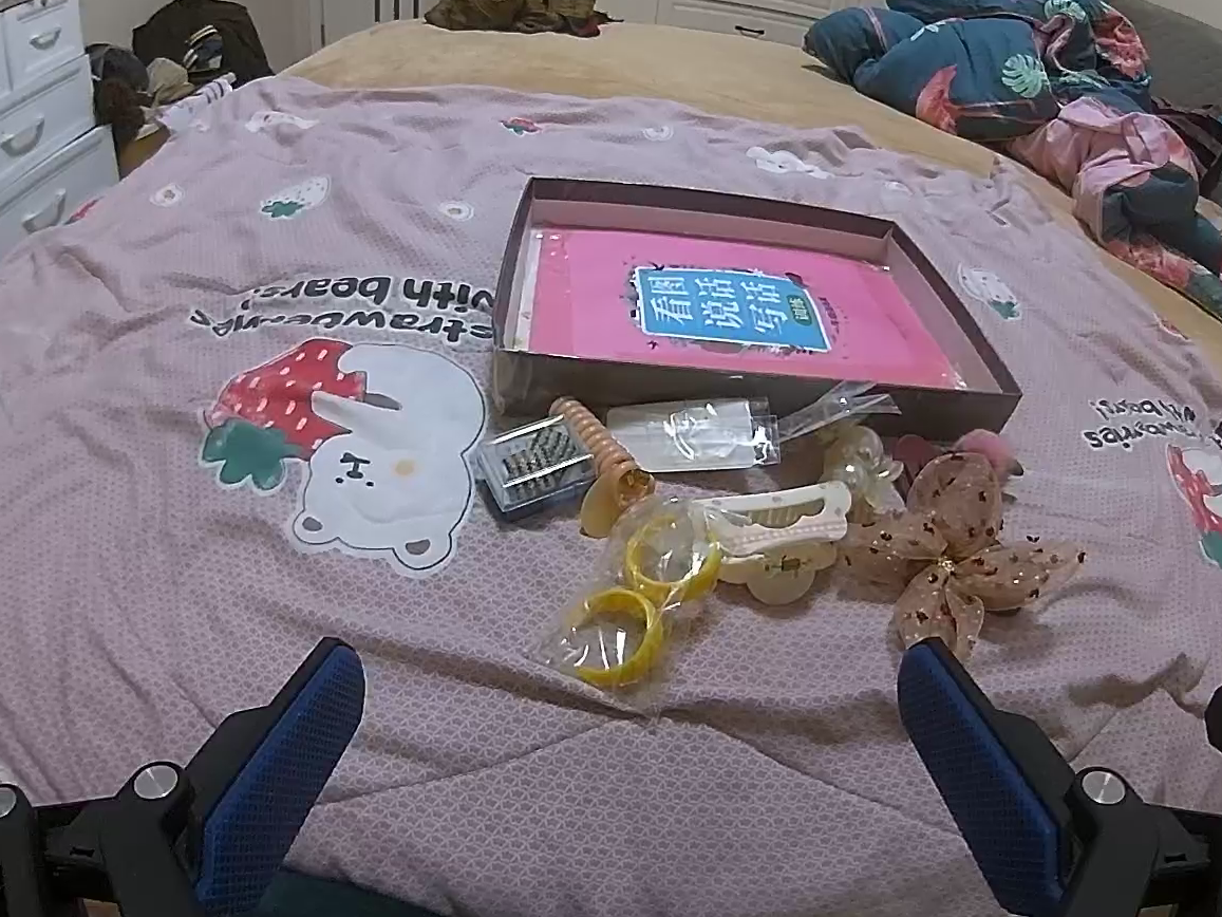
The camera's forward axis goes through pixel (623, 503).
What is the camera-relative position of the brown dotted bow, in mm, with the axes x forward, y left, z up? (266, -149, -38)
